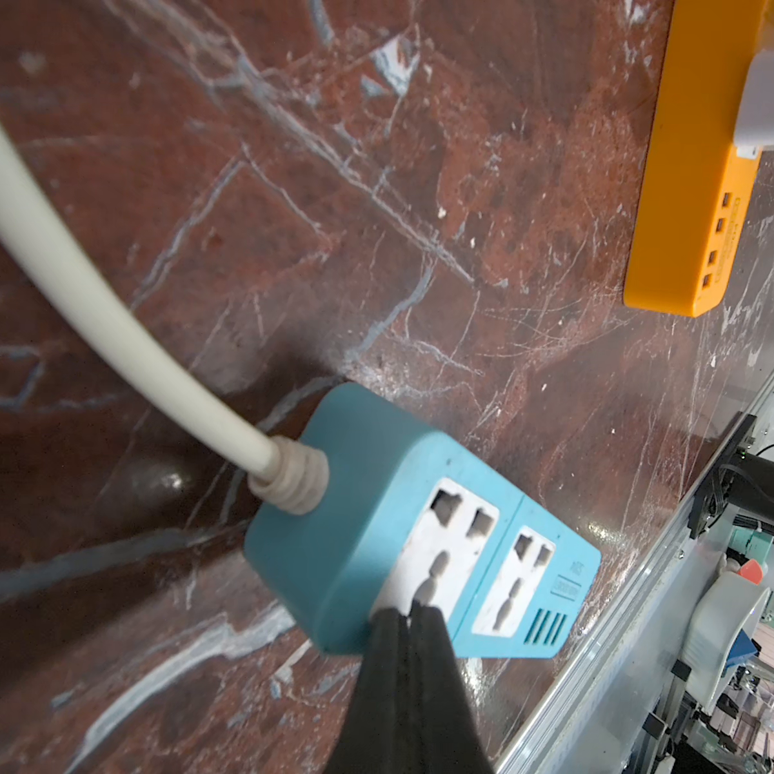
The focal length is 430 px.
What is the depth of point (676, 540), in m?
0.48
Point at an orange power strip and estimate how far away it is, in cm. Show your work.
Position in the image: (698, 173)
Edge pixels: (650, 143), (758, 162)
Size in the image = sqrt((758 - 650)^2 + (162 - 143)^2) = 110 px
Physical size: about 4.9 cm
Depth = focal length * physical size / size in the image = 430 * 4.9 / 110 = 19.2 cm
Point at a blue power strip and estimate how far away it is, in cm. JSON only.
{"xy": [414, 498], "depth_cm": 9.0}
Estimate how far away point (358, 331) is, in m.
0.11
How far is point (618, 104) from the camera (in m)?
0.16
